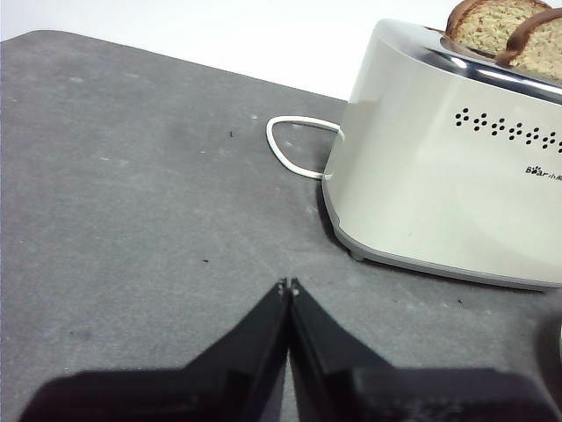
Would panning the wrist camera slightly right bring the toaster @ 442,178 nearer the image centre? Yes.
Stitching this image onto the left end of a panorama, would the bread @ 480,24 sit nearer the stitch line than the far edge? Yes.
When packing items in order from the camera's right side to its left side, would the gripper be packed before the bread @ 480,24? No.
